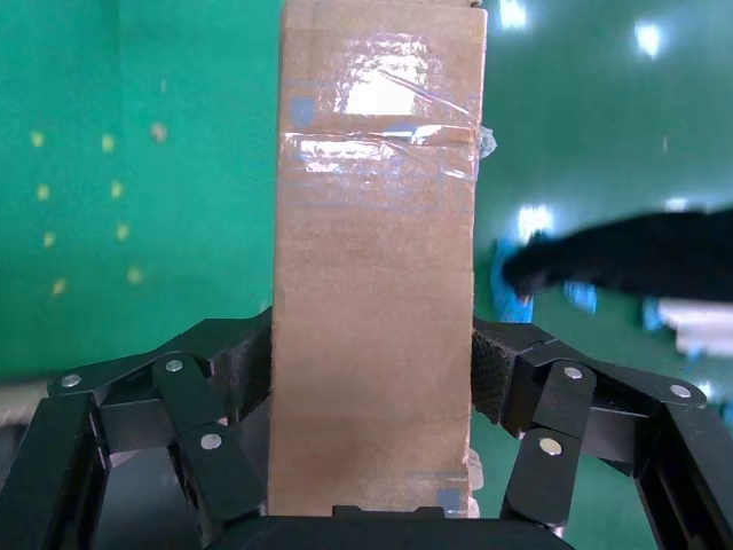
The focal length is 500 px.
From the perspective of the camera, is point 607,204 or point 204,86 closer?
point 204,86

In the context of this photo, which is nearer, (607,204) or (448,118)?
(448,118)

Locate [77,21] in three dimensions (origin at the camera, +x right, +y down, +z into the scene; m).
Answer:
(-0.332, -0.292, 0.552)

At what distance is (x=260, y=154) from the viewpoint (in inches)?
24.51

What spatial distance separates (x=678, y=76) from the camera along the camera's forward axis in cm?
91.1

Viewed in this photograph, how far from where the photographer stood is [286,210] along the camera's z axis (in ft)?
0.404

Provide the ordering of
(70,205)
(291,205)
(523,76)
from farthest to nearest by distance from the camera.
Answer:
(523,76), (70,205), (291,205)

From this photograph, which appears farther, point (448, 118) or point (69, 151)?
point (69, 151)

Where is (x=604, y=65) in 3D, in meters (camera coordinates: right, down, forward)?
(0.394, -0.348, 0.856)

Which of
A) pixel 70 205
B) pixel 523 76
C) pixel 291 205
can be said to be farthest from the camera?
pixel 523 76

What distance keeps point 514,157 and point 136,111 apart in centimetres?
54.6

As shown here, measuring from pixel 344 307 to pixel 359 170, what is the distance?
0.034m

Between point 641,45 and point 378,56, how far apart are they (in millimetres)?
957

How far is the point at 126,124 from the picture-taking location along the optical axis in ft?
1.861

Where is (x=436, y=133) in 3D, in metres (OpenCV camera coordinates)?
(0.017, -0.035, 0.126)

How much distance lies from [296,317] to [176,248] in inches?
19.93

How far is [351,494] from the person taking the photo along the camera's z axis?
0.126 metres

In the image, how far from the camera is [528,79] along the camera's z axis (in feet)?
2.628

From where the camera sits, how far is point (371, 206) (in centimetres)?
12.5

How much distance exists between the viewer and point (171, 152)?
58.7 centimetres

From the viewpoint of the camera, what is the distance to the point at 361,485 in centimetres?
12.6

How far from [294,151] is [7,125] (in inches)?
21.99

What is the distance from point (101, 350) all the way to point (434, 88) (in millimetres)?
549
